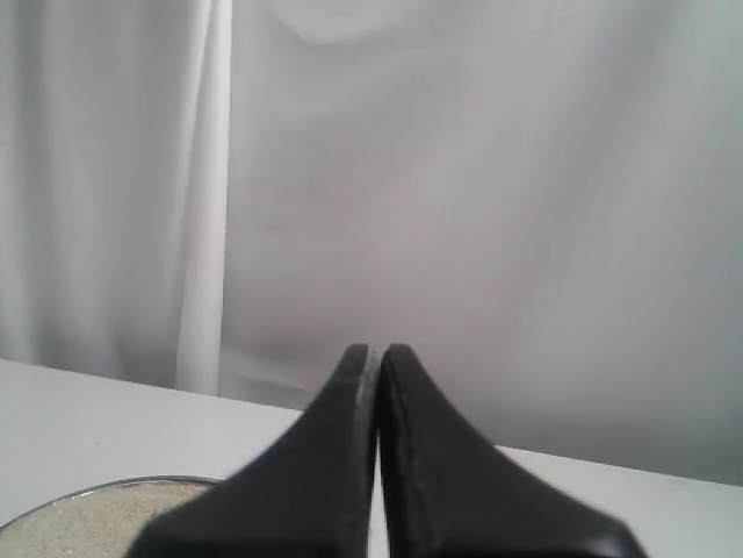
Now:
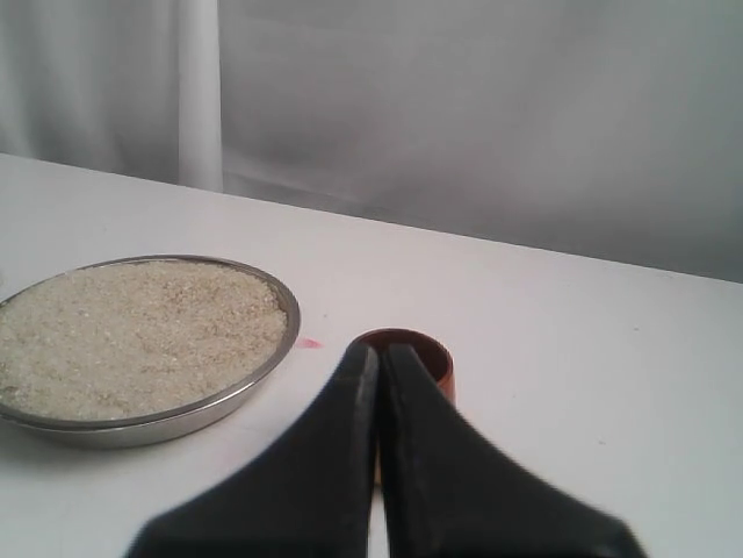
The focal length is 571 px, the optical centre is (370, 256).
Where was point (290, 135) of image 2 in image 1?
[287, 333]
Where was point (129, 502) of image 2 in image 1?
out of view
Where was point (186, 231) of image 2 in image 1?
[178, 442]
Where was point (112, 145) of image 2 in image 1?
[112, 347]
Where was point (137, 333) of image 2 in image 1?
out of view
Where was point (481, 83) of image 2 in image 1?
[467, 286]
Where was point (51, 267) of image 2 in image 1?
[38, 489]
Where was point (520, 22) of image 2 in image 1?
[498, 235]
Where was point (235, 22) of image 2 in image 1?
[239, 235]
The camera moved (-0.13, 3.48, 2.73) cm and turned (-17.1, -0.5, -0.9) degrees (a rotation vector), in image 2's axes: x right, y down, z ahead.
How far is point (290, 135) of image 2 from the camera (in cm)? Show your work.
Match in image 1: (287, 333)
Lens distortion: small
Corrected for the turn = (287, 333) rotated by (17.1, 0.5, 0.9) degrees = (292, 160)
Shift in y = 160 - 135 = 25 px
Pixels from centre = 160 - 256 = -96 px
Depth = (focal length * move down - pixels from centre * move ahead) / shift = (571 * 3.48 - (-96) * 2.73) / 25 = (1987.08 - (-262.08)) / 25 = 2249.16 / 25 = 90.0 cm
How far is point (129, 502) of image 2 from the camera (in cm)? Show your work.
Match in image 1: out of view, so can't triangulate
Depth ~ 33.4 cm
